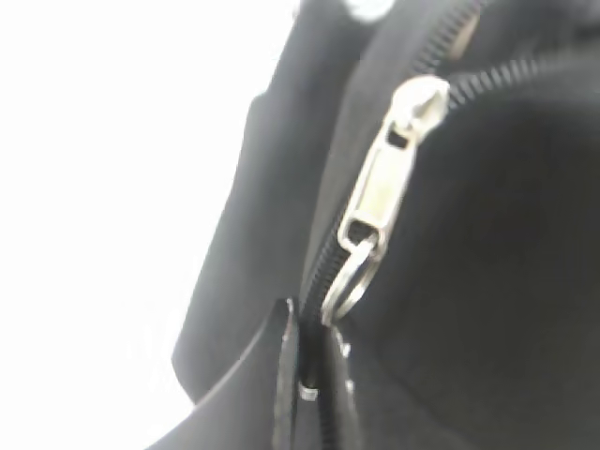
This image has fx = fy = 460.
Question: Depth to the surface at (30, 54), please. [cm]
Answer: 30

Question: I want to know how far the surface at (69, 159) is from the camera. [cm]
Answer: 25

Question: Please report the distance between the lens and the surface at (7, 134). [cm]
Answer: 24

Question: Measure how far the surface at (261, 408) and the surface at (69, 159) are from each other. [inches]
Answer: 9

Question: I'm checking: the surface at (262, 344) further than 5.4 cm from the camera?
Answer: yes

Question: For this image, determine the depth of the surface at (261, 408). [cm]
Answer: 7

